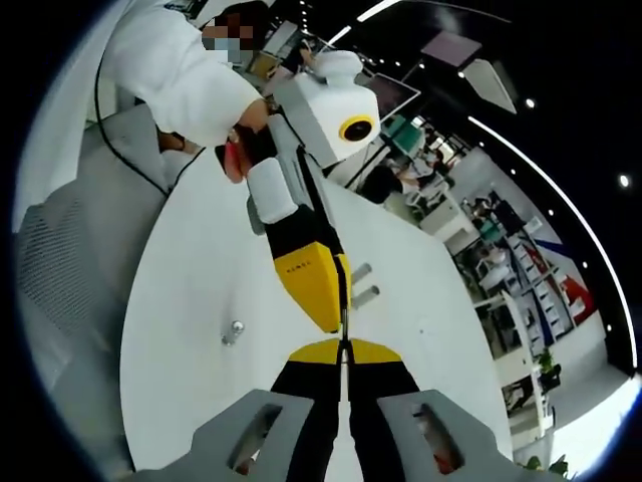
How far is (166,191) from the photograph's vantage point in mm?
276

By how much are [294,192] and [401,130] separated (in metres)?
1.933

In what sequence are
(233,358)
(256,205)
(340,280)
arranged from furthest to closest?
1. (233,358)
2. (340,280)
3. (256,205)

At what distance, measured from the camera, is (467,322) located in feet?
2.296

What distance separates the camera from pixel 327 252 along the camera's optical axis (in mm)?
115

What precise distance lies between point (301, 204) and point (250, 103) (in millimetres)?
104

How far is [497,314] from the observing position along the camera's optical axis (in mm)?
2905

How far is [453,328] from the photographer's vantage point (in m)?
0.589

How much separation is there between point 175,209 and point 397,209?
305.8cm

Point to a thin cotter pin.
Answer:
(343,315)

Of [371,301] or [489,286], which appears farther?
[489,286]

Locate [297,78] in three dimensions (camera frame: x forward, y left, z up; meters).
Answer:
(0.115, 0.026, 0.119)

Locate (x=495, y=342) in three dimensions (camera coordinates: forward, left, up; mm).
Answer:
(2653, -2833, -1709)

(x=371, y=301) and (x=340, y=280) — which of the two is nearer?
(x=340, y=280)

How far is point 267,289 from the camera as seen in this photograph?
306mm

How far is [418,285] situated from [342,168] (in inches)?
73.20

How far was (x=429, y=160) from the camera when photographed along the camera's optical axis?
7.693 ft

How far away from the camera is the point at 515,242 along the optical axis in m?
3.738
